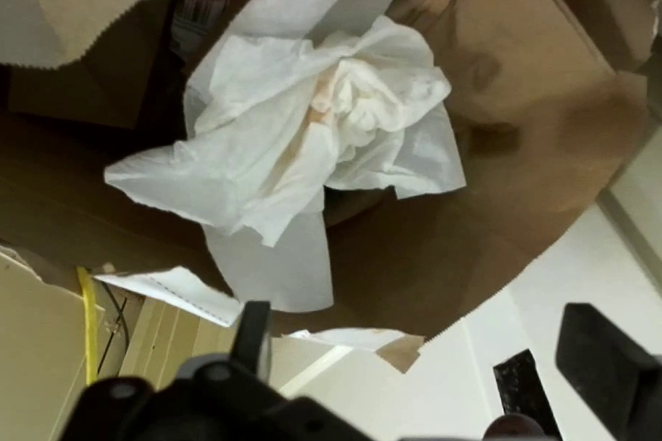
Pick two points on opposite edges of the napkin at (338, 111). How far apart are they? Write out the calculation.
Actual size ~ 14.4 cm
Opposite edges: (212, 256), (412, 28)
Size in pixels = sqrt((412 - 212)**2 + (256 - 28)**2) = 303 px
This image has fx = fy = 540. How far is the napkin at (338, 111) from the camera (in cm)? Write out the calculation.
Depth = focal length * actual size / size in pixels = 540 * 14.4 / 303 = 25.7 cm
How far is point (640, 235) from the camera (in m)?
0.367
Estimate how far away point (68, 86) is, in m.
0.317
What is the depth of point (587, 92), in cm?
31.1
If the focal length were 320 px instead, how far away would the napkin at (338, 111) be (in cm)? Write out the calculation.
Depth = focal length * actual size / size in pixels = 320 * 14.4 / 303 = 15.2 cm
